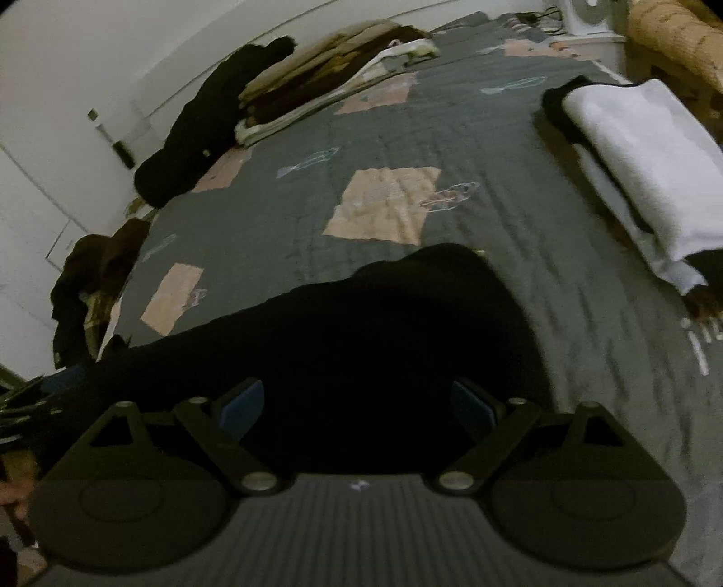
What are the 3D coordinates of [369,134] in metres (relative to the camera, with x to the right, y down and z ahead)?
(0.028, -0.395, 0.717)

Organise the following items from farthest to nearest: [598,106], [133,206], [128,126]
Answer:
1. [133,206]
2. [128,126]
3. [598,106]

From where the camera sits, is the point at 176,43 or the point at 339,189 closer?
the point at 339,189

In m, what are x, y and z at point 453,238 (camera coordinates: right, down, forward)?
(0.134, -0.090, 0.449)

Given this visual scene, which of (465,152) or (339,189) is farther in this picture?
(339,189)

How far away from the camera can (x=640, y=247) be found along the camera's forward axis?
0.292 meters

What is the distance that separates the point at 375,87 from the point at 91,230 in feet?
7.069

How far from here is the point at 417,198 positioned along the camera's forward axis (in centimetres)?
52.6

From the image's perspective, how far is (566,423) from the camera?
0.246ft

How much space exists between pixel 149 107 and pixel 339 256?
146.4cm

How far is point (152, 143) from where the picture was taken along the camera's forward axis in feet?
4.556

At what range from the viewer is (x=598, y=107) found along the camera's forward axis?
1.078ft

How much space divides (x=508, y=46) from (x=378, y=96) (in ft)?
1.593

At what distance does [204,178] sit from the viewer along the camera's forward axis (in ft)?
3.393

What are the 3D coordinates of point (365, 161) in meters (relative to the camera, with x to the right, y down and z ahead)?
(0.017, -0.294, 0.655)

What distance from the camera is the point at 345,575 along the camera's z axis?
0.036m

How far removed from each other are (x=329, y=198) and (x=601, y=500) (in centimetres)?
64.7

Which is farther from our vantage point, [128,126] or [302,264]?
[128,126]

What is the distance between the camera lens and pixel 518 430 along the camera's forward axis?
7.2 cm

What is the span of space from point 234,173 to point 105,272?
54.5 cm

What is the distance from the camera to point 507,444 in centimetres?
6.7

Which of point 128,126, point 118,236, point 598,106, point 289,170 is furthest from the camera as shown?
point 128,126

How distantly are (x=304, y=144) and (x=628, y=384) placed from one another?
886mm
